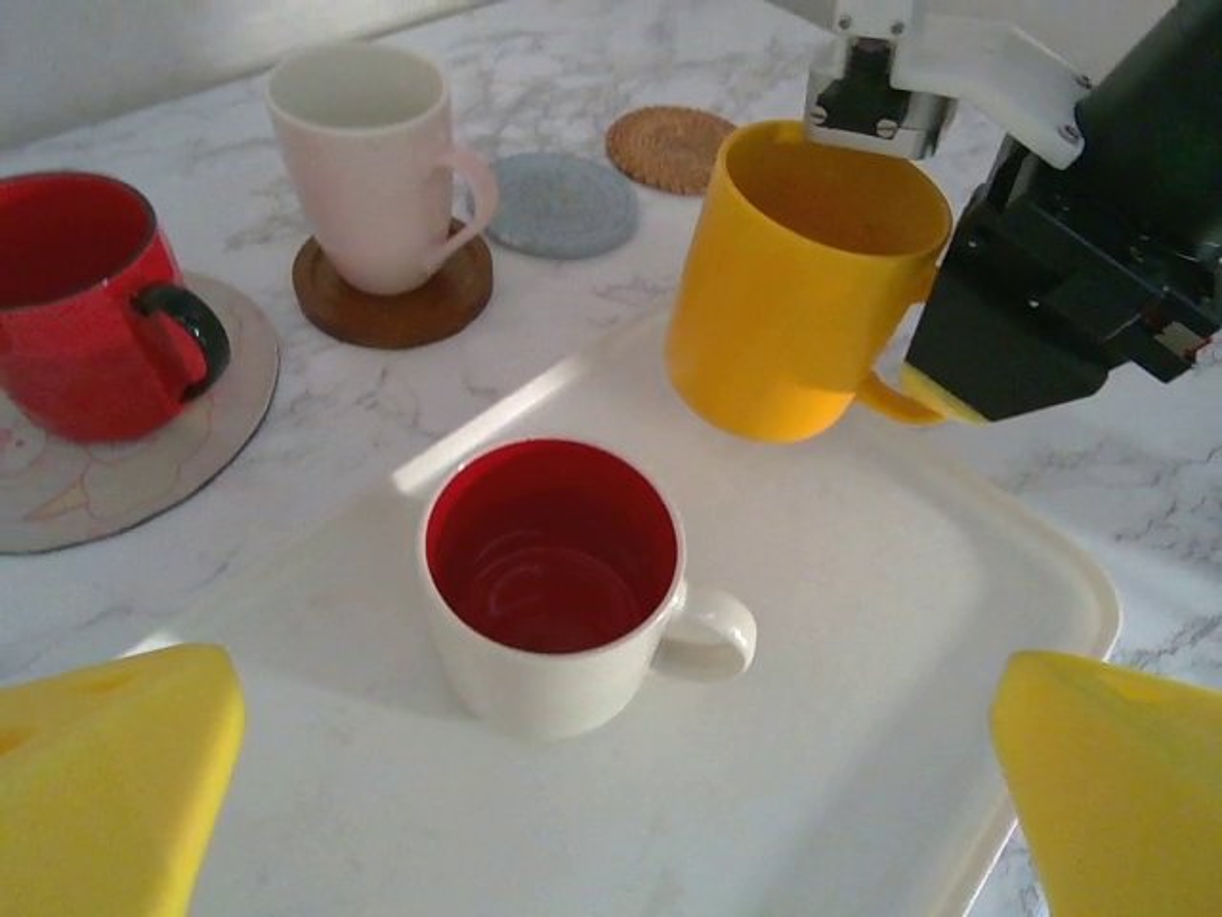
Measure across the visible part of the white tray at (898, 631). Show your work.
Physical size ≈ 38.2 cm
Edges: (189, 615), (1117, 615)
Size in the image = 1117 - 189 = 928 px
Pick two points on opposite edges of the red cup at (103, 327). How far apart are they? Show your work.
Physical size ≈ 11.4 cm
Edges: (103, 176), (103, 440)
Size in the image = 440 - 176 = 264 px
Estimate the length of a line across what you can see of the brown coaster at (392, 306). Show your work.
Physical size ≈ 10.3 cm
Edges: (297, 294), (491, 291)
Size in the image = √((491 - 297)² + (294 - 291)²) = 194 px
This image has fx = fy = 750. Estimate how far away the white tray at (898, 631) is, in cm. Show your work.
Depth = focal length × physical size / size in the image = 750 × 38.2 / 928 = 30.9 cm
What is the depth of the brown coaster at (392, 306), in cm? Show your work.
Depth = focal length × physical size / size in the image = 750 × 10.3 / 194 = 39.8 cm
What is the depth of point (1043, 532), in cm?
34.4
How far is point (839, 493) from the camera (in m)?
0.355
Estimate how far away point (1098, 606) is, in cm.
32.5
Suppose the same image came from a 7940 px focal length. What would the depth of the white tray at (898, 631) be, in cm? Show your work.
Depth = focal length × physical size / size in the image = 7940 × 38.2 / 928 = 326.8 cm
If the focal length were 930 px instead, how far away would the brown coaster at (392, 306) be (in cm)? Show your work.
Depth = focal length × physical size / size in the image = 930 × 10.3 / 194 = 49.4 cm
